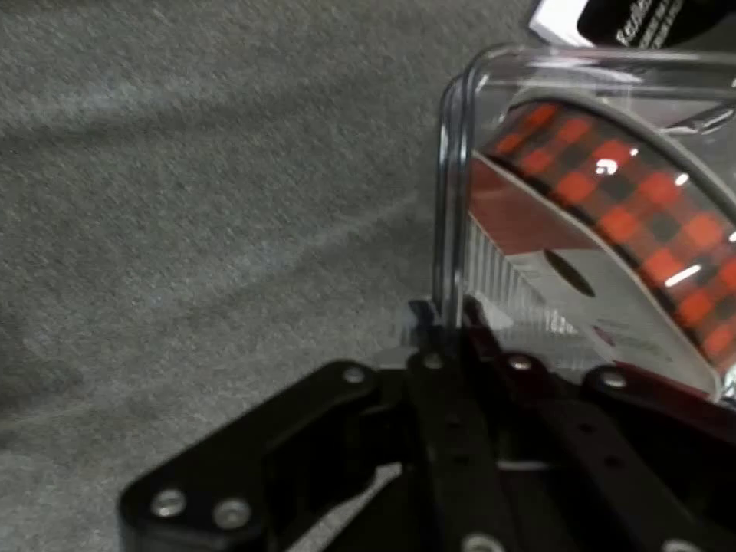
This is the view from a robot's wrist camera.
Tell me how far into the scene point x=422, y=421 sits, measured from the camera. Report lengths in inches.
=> The camera is 3.9 in from point x=422, y=421.
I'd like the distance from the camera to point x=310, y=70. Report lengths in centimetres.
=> Somewhere near 29.0 cm.
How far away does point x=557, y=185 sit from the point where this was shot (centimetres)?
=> Roughly 14.2 cm.
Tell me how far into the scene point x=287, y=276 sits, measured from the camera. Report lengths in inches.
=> I'd say 11.7 in.
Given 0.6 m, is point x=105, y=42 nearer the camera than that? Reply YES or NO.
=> YES
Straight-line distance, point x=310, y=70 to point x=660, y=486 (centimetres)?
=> Somewhere around 25.8 cm.
